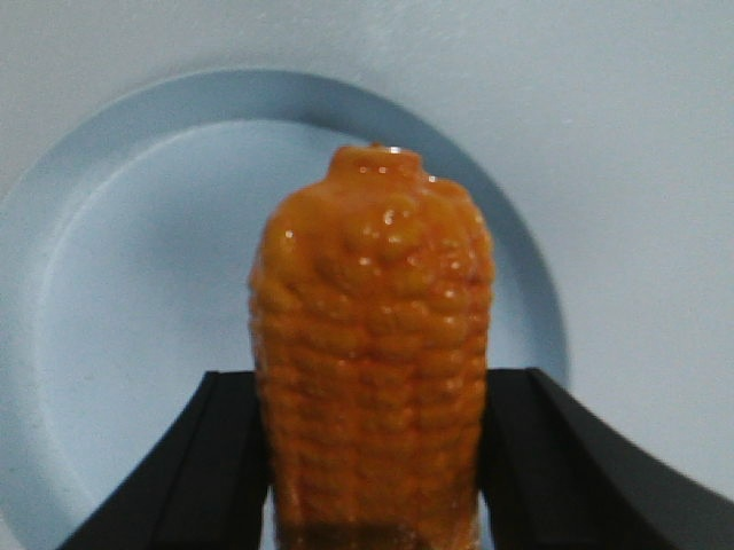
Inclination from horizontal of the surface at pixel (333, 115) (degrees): 40 deg
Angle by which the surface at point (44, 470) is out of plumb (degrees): 62 deg
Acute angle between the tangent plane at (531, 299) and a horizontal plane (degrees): 36 deg
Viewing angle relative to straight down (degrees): 4 deg
